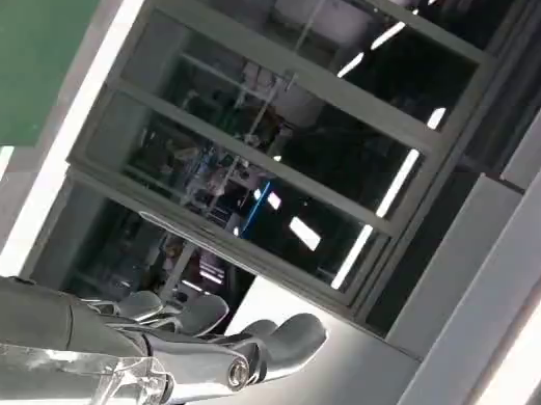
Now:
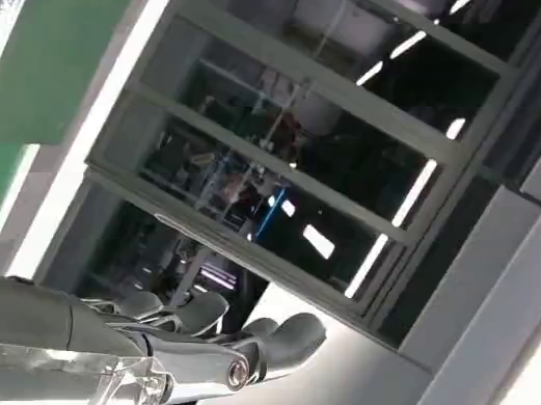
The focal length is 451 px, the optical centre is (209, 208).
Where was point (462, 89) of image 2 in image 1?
[442, 79]
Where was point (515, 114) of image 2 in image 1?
[494, 103]
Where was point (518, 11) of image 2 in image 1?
[495, 1]
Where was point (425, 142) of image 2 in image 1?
[406, 133]
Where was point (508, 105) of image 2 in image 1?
[487, 94]
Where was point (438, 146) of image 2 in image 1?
[420, 136]
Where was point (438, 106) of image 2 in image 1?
[419, 96]
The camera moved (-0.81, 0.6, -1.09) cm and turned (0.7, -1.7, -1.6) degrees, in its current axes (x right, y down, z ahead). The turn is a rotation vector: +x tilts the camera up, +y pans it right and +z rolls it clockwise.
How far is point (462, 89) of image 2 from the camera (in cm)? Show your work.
Match in image 1: (442, 79)
Lens distortion: small
Corrected for the turn = (442, 79) rotated by (-0.7, 1.7, 1.6) degrees = (462, 90)
Parallax in y = 90 - 89 = 1 px, too small to triangulate
Depth by eye ~ 248.7 cm
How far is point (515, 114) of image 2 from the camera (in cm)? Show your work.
Match in image 1: (494, 103)
Lens distortion: small
Corrected for the turn = (494, 103) rotated by (-0.7, 1.7, 1.6) degrees = (515, 115)
Parallax in y = 115 - 114 = 1 px, too small to triangulate
Depth by eye ~ 238.2 cm
